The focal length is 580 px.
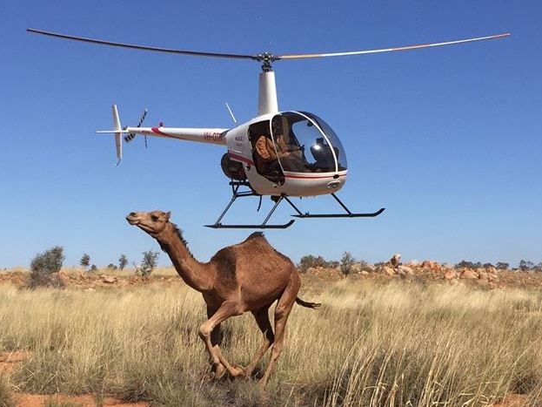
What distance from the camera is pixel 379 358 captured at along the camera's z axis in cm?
717

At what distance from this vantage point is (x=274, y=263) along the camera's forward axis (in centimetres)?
816

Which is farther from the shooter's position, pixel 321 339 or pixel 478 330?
pixel 478 330

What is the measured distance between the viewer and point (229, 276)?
7655mm

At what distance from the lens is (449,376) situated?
6.29 meters

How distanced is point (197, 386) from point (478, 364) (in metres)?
3.46

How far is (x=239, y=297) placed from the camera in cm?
753

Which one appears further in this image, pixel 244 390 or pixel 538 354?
pixel 538 354

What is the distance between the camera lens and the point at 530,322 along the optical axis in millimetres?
12651

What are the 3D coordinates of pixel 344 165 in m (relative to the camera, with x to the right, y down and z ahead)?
(1.31, -0.69, 10.36)

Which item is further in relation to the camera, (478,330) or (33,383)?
(478,330)

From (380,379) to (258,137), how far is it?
18.4 ft

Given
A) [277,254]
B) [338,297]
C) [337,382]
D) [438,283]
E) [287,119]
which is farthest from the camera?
[438,283]

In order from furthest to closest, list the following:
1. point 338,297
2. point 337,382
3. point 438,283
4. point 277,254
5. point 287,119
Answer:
point 438,283, point 338,297, point 287,119, point 277,254, point 337,382

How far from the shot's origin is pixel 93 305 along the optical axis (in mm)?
15424

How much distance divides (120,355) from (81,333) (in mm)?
2025

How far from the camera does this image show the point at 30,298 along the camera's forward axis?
18.5 metres

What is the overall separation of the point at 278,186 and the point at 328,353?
312cm

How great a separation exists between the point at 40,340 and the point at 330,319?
625 cm

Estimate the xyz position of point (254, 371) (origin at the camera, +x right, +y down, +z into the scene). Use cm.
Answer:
(-25, 255, 875)

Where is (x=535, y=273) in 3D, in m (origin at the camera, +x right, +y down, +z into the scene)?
(17.94, 4.72, 39.52)

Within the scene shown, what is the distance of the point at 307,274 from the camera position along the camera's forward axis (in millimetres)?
30149

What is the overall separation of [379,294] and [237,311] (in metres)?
12.5
